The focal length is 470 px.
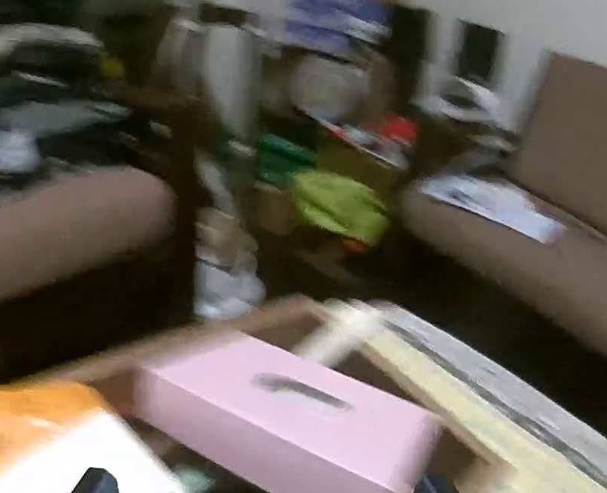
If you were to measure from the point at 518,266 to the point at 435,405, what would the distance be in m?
0.71

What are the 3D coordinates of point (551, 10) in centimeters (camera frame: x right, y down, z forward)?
(90.4, -91.4, 139.6)

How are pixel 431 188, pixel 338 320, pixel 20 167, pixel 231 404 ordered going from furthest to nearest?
pixel 431 188 > pixel 20 167 > pixel 338 320 > pixel 231 404

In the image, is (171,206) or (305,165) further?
(305,165)

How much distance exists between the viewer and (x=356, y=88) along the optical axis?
5.016ft

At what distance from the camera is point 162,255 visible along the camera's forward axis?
3.014 feet

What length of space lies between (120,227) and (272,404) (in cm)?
63.4

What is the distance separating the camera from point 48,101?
31.12 inches

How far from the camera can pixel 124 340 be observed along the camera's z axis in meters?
0.94

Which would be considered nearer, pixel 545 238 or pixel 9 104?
pixel 9 104

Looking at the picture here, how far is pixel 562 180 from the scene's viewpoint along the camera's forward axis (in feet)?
4.35

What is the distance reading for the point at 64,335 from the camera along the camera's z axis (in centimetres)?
80.8

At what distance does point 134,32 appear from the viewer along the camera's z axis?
1050 mm

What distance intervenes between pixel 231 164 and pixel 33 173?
664mm

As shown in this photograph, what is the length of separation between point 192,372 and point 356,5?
1.63 meters

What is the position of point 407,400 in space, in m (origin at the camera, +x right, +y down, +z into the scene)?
(0.074, 0.105, 0.310)

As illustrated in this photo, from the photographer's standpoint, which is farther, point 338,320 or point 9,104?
point 9,104

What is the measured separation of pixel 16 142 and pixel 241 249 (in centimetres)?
66.7

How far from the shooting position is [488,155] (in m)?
1.29

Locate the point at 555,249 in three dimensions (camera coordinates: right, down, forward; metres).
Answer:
(0.564, -0.020, 0.952)

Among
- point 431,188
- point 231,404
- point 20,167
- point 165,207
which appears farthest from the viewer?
point 431,188

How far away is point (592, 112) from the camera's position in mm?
1264

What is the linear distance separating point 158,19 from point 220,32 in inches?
14.40
